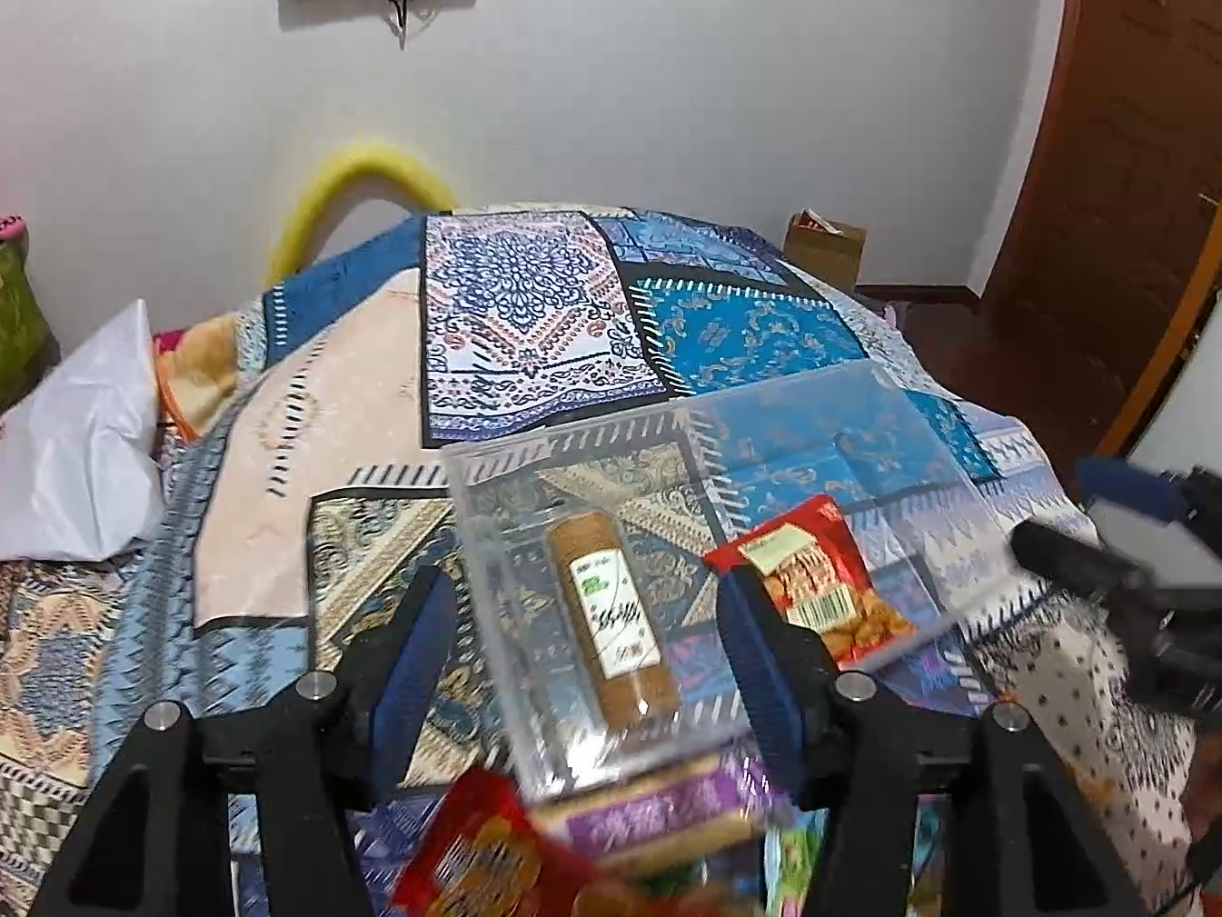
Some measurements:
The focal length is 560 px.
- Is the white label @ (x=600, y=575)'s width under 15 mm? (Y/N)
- N.
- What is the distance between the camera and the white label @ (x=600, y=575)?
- 252 mm.
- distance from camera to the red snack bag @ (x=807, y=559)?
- 263 mm.
